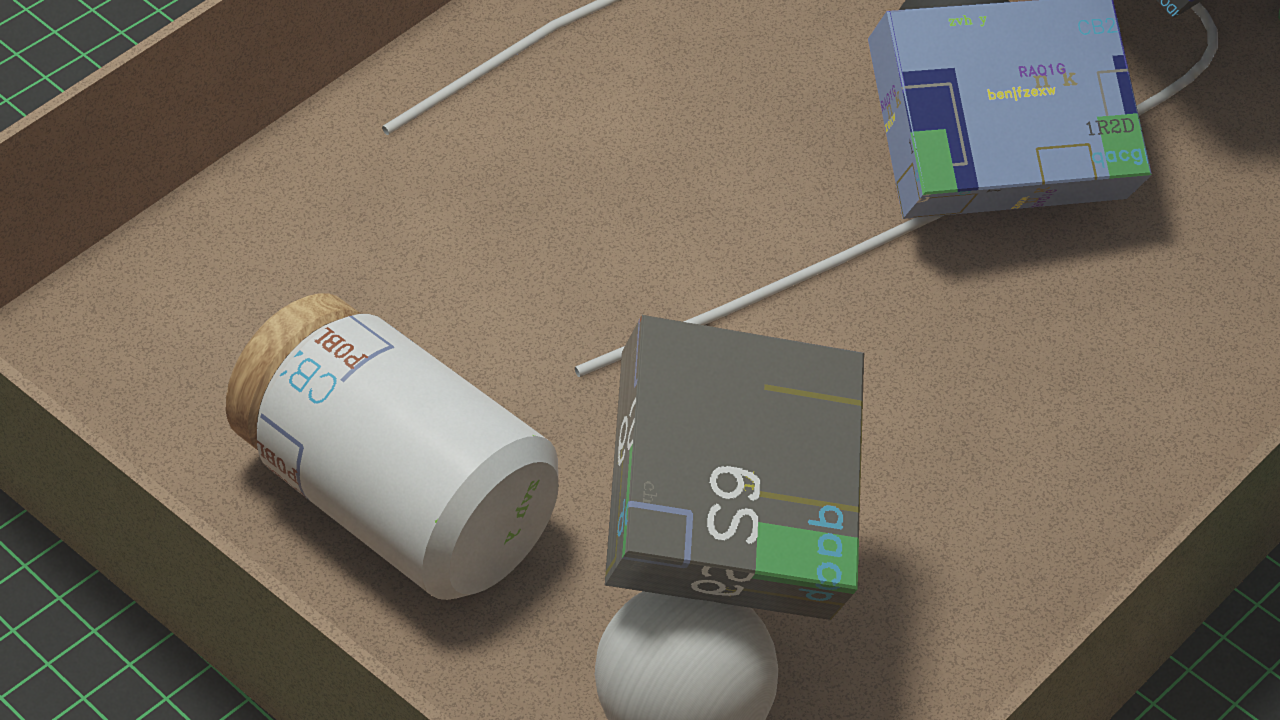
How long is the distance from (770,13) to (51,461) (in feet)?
1.20

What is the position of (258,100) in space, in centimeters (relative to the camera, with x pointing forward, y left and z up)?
(103.6, 14.4, 9.8)

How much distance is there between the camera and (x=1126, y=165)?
98.6 centimetres

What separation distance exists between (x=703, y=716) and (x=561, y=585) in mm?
99

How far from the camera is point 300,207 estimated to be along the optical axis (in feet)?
3.35

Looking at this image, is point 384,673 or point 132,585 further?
point 132,585

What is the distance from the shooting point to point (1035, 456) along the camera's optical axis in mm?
945

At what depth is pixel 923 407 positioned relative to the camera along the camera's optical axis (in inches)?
37.77

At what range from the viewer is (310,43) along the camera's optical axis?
1.04m

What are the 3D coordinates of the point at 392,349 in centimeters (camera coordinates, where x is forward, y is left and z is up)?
(89.4, 8.1, 0.3)

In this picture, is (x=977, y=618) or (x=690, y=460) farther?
(x=977, y=618)

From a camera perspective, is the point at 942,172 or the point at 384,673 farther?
the point at 942,172

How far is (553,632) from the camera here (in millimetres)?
894

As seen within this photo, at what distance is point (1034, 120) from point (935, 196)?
4.8 cm

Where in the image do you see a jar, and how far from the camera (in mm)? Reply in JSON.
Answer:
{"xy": [393, 445], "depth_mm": 869}

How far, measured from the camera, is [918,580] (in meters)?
0.91

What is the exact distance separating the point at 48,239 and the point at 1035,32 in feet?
1.19

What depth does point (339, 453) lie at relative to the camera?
2.878 feet

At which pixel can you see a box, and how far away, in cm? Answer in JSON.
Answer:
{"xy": [1007, 106], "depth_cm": 98.3}
